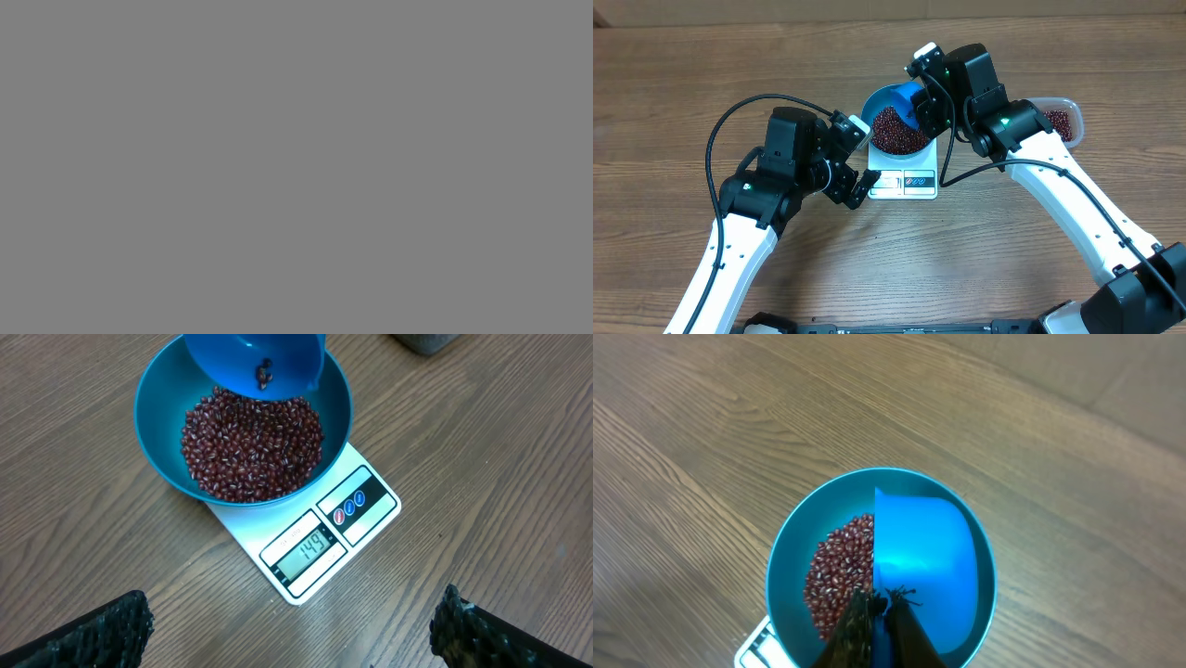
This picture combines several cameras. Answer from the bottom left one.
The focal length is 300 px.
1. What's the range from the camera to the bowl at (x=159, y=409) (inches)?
10.0 in or so.
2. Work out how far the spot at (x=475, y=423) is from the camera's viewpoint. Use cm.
Its depth is about 36.0 cm.
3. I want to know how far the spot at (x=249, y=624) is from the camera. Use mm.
Roughly 280 mm from the viewpoint.
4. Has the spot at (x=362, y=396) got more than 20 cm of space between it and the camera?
yep
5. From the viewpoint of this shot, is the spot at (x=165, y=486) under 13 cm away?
nope
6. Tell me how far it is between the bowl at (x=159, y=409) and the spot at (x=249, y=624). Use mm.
Around 207 mm, point to point.
